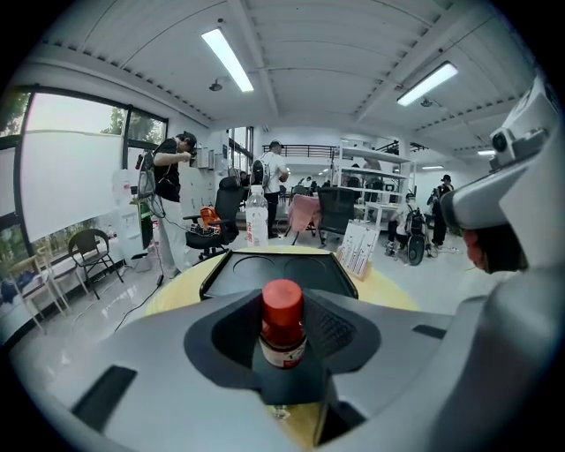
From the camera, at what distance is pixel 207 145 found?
3139mm

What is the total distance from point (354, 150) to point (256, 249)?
10.043 feet

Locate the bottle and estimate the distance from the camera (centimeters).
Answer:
[282,324], 8.7 centimeters

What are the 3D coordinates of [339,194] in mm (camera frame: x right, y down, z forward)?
(688, -380, 1519)

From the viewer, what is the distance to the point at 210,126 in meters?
2.95

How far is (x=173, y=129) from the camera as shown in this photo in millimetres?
1947

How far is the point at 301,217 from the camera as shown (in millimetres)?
2094

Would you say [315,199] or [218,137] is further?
[218,137]

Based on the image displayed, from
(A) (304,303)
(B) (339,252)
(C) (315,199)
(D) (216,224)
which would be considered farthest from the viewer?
(C) (315,199)

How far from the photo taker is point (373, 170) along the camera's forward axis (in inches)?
93.41

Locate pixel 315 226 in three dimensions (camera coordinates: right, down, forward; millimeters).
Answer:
(533, 8, 2113)

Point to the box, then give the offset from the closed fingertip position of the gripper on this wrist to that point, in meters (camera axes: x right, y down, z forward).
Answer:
(274,269), offset (-0.025, 0.033, 0.145)

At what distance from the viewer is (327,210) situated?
1.76 m

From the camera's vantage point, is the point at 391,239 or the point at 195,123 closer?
the point at 391,239

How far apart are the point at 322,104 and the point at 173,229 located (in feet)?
11.89

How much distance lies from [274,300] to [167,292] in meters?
0.33

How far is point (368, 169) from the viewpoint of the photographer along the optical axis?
239.2cm

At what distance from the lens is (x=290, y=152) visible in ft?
17.91

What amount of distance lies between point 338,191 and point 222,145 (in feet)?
13.94
